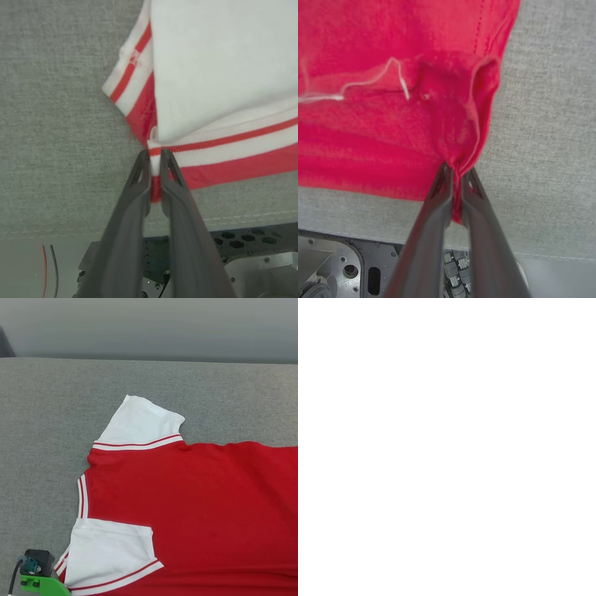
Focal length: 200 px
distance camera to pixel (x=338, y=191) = 11.5 centimeters
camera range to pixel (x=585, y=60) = 9.3 centimeters
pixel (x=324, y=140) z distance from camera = 10.3 centimeters
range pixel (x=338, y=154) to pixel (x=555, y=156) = 11.4 centimeters
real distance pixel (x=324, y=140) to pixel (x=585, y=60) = 13.3 centimeters
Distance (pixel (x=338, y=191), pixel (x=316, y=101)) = 5.1 centimeters
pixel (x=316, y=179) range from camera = 11.1 centimeters
